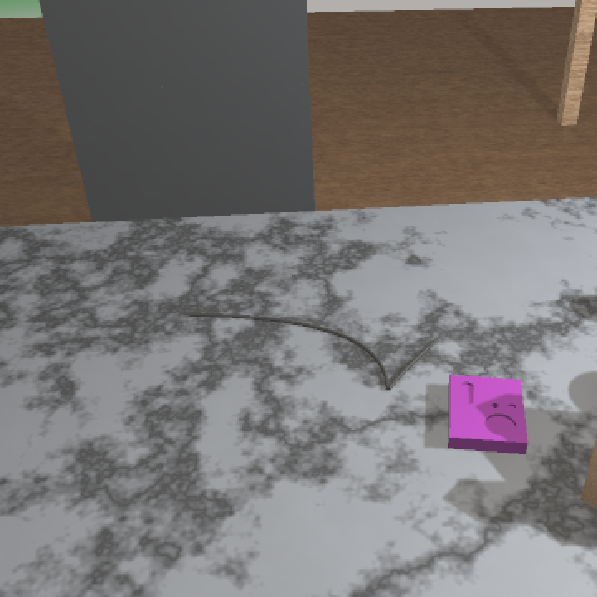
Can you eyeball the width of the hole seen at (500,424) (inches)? 1.3
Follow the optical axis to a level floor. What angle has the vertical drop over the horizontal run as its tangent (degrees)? 35
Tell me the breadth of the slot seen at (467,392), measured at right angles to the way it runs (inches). 0.5
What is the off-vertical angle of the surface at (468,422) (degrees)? 90
